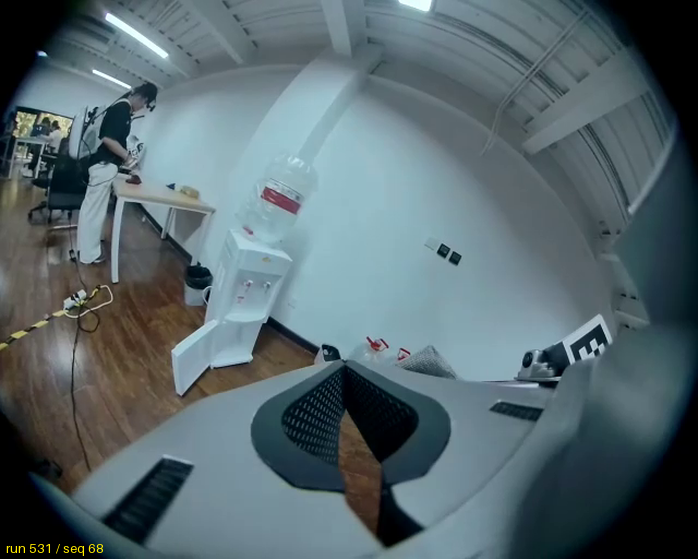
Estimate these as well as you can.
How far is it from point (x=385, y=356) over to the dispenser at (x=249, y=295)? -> about 107.6 centimeters
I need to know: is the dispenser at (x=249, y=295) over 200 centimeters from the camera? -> no
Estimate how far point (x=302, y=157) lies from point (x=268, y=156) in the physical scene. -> about 25.9 centimeters
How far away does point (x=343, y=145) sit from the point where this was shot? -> about 118.0 centimeters
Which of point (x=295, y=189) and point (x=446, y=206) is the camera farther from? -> point (x=446, y=206)
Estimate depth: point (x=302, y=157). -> about 107.9 centimeters
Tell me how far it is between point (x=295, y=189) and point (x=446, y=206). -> about 115.8 centimeters
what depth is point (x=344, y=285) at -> about 133.5 centimeters
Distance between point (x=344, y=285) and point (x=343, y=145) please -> about 118.9 centimeters
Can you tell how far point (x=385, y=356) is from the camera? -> about 122.1 centimeters
